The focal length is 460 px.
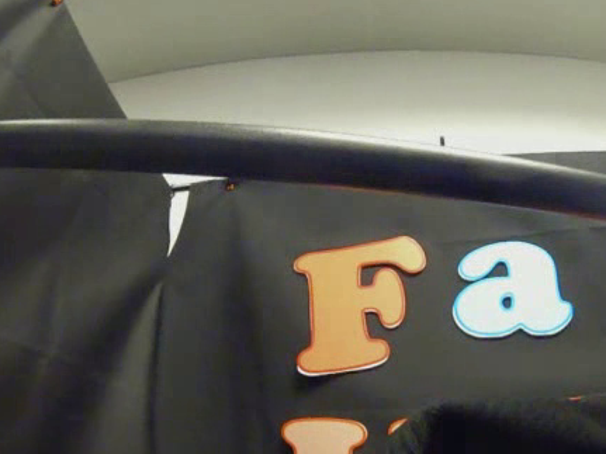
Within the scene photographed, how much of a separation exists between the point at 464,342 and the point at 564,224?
33.6 cm

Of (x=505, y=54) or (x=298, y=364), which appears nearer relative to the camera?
(x=298, y=364)

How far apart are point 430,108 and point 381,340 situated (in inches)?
34.00

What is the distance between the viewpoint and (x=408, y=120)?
1.28 meters

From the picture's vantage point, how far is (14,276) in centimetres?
60.6

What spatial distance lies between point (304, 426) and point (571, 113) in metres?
1.26

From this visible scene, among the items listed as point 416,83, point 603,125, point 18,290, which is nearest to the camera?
point 18,290

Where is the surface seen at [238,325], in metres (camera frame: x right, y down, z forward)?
(-0.142, 0.231, 0.923)

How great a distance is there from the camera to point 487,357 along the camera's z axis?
693 millimetres

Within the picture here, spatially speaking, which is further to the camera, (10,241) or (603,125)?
(603,125)

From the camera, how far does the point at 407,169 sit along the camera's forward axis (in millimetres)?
118

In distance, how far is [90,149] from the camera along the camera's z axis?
4.64 inches

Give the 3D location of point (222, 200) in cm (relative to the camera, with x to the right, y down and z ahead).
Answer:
(-20.6, -7.8, 113.3)

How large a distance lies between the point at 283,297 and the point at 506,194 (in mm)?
820

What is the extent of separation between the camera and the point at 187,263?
3.416 ft

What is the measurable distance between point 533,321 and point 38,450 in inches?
34.41

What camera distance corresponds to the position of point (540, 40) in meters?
1.36

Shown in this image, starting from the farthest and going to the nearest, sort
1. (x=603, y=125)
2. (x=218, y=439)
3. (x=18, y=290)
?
(x=603, y=125), (x=218, y=439), (x=18, y=290)

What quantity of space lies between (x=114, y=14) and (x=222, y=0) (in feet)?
1.38

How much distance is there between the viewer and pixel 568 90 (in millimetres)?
1253

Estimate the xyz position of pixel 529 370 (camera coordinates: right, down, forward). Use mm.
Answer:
(373, 275, 650)

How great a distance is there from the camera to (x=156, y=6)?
1.37 metres

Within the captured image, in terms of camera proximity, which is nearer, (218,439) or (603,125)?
(218,439)
